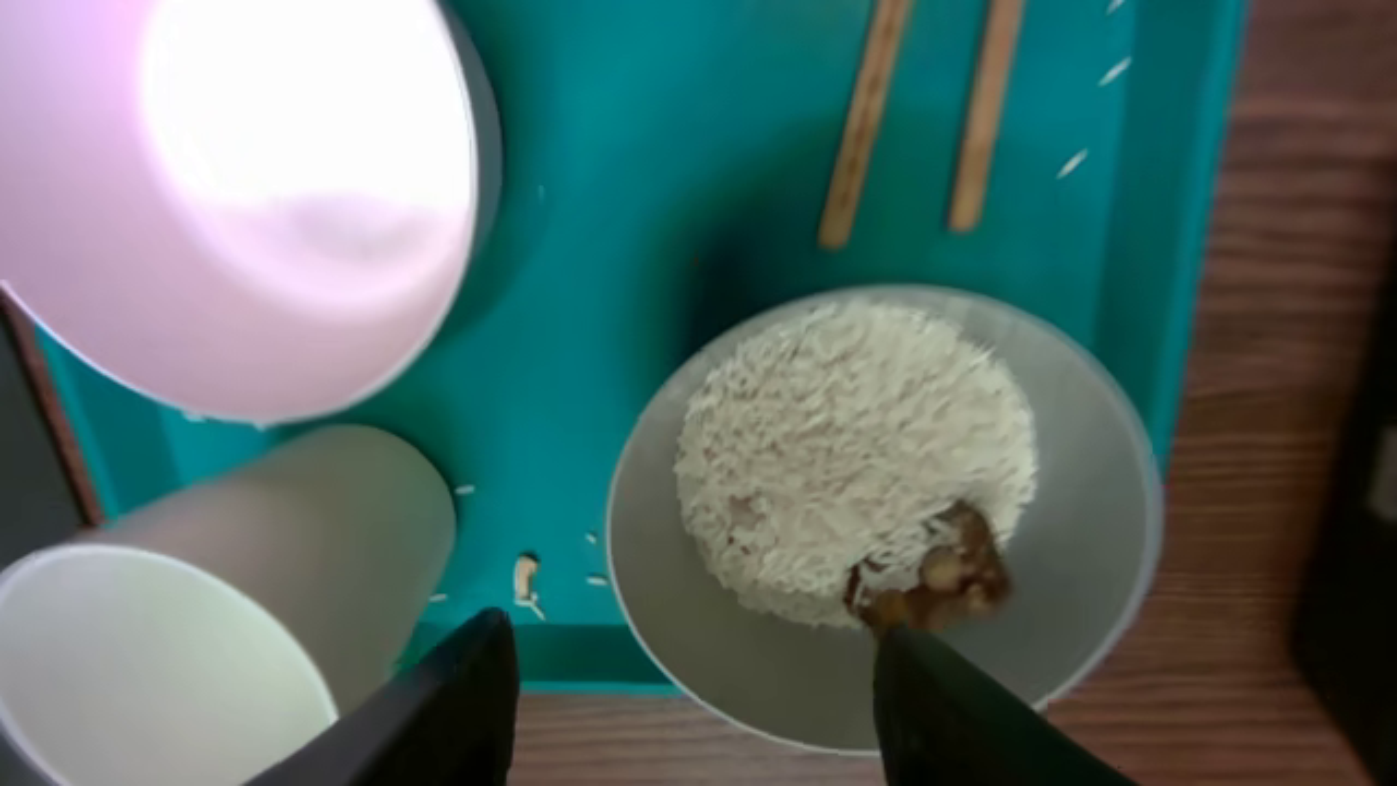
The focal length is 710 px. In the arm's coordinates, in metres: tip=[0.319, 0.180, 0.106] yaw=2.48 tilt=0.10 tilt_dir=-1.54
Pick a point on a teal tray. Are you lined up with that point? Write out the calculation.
Teal tray: pixel (677, 97)
Spot straight below the gripper: (719, 391)
Offset right in the image ≈ -0.012 m
Offset up in the image ≈ 0.073 m
Image right, in the arm's axes = (cos(yaw), sin(yaw)) = (cos(2.48), sin(2.48)) = (-0.789, 0.614)
Image up, in the arm's axes = (-sin(yaw), cos(yaw)) = (-0.614, -0.789)
Move = offset right × image right + offset up × image up = -0.012 × (-0.789, 0.614) + 0.073 × (-0.614, -0.789) = (-0.035, -0.065) m
Target = tip + move = (0.319, 0.180) + (-0.035, -0.065) = (0.284, 0.115) m
Distance to move = √((-0.035)² + (-0.065)²) = 0.074 m
Lined up (within 0.02 m)? 0.074 ≥ 0.02, so no
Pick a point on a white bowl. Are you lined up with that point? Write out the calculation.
White bowl: pixel (249, 151)
Spot straight below the gripper: (719, 391)
Offset right in the image ≈ -0.122 m
Offset up in the image ≈ 0.059 m
Image right, in the arm's axes = (cos(yaw), sin(yaw)) = (cos(2.48), sin(2.48)) = (-0.789, 0.614)
Image up, in the arm's axes = (-sin(yaw), cos(yaw)) = (-0.614, -0.789)
Move = offset right × image right + offset up × image up = -0.122 × (-0.789, 0.614) + 0.059 × (-0.614, -0.789) = (0.060, -0.121) m
Target = tip + move = (0.319, 0.180) + (0.060, -0.121) = (0.379, 0.059) m
Distance to move = √(0.060² + (-0.121)²) = 0.135 m
Lined up (within 0.02 m)? 0.135 ≥ 0.02, so no
